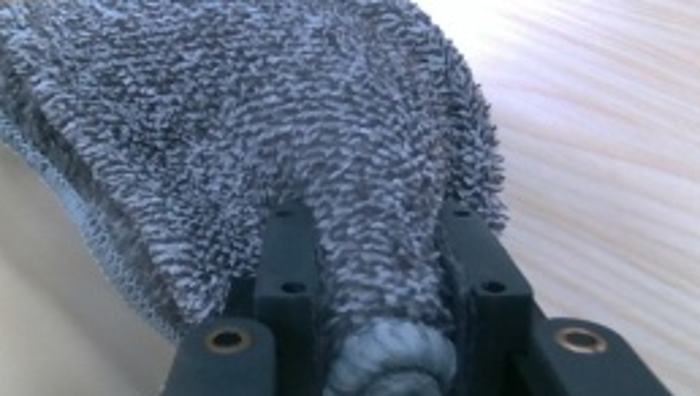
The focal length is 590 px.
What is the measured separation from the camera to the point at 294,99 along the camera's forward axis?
0.348ft

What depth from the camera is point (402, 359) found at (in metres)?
0.08

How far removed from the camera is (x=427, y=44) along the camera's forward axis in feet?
0.43

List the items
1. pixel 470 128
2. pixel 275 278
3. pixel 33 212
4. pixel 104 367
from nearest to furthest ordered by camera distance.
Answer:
pixel 275 278 → pixel 470 128 → pixel 104 367 → pixel 33 212

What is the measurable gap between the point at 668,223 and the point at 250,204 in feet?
0.48

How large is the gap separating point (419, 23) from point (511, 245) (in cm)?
8.1

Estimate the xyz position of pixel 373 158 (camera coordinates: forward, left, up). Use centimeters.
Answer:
(9.7, -0.4, 0.6)

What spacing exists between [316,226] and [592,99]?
16.9 cm

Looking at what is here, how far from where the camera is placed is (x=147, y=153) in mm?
106

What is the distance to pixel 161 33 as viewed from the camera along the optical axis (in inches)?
4.68

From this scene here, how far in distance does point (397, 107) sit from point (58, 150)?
0.215ft

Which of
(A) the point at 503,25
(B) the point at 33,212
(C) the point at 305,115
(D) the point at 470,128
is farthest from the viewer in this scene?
(A) the point at 503,25

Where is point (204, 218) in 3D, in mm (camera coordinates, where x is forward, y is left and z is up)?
(97, 24, -3)

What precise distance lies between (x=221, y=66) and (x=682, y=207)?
152 mm

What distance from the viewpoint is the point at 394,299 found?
8.1cm

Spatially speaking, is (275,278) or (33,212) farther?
(33,212)

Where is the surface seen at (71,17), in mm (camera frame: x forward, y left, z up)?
(120, 58, 38)

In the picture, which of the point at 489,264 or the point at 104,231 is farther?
the point at 104,231

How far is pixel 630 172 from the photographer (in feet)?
0.66

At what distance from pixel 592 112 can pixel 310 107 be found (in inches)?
5.87

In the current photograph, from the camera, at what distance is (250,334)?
67 millimetres

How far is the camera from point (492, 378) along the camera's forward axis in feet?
0.25

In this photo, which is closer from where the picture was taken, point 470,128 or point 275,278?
point 275,278
